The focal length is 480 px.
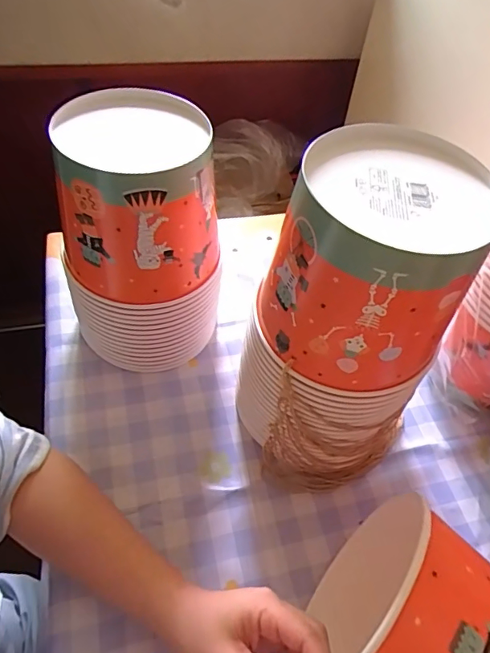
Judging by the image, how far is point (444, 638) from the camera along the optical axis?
0.881ft

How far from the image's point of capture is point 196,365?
1.775 ft

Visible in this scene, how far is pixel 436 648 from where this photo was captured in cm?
26.6

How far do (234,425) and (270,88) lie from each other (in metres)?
0.78

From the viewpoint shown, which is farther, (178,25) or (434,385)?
(178,25)

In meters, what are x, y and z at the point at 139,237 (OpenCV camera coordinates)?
(-0.086, -0.073, 0.390)

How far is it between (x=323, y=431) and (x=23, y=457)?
0.25 meters

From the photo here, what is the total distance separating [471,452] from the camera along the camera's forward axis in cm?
50.9

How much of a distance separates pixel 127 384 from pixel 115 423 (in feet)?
0.15

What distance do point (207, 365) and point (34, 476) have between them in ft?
0.71

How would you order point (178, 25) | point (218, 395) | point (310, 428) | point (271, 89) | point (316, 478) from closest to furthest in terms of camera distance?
point (310, 428) < point (316, 478) < point (218, 395) < point (178, 25) < point (271, 89)

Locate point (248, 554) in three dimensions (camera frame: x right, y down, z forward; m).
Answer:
(0.003, 0.204, 0.427)

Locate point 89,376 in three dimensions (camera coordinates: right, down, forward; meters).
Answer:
(-0.170, 0.055, 0.523)

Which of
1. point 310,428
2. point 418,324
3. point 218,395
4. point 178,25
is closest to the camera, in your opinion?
point 418,324

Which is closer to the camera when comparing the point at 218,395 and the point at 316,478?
the point at 316,478

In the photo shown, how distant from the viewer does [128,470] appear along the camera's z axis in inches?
18.19

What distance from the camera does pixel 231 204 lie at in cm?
92.1

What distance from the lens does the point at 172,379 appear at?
52.7 cm

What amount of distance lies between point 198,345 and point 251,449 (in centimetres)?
12.9

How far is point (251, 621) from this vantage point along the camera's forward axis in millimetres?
314

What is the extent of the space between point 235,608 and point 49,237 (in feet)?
1.68

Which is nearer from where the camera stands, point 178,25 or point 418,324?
point 418,324

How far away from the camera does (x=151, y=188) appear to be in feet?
1.19
